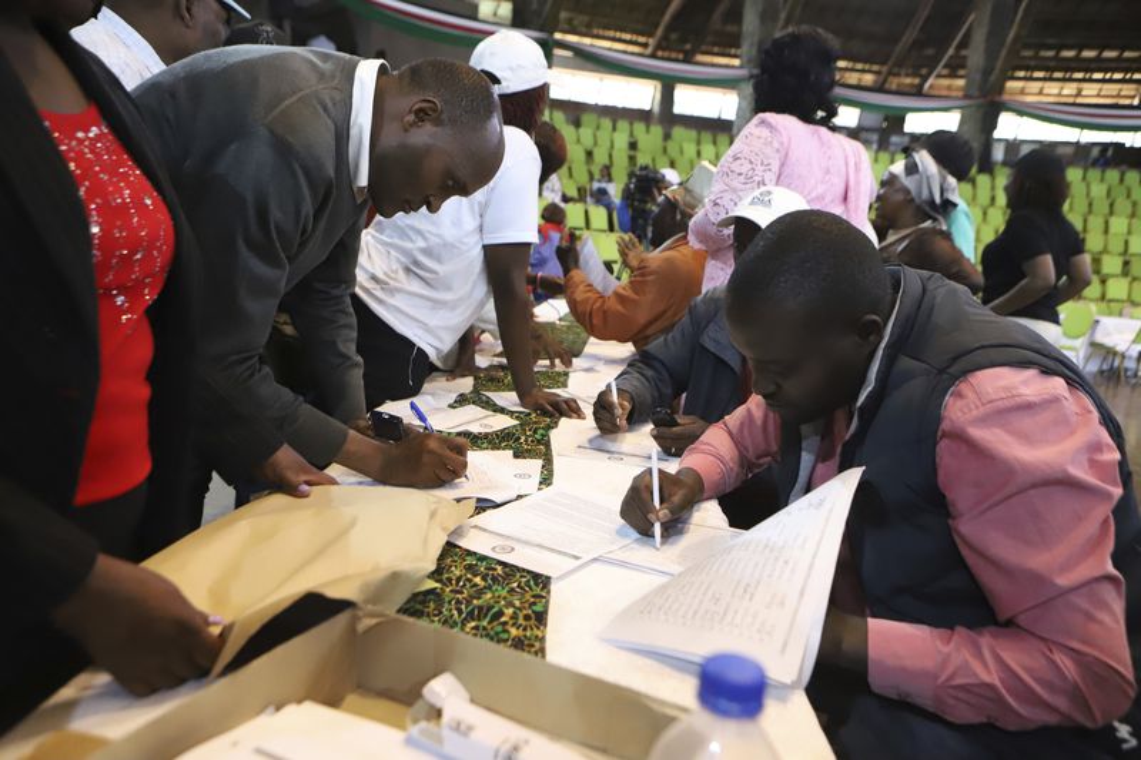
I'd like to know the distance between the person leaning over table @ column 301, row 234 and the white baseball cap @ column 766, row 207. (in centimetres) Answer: Best guess: 104.4 centimetres.
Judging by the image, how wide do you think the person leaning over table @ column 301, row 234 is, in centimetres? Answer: 45.2 centimetres, roughly.
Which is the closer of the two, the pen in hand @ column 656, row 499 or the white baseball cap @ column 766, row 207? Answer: the pen in hand
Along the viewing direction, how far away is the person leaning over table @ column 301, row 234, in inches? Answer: 58.2 inches, roughly.
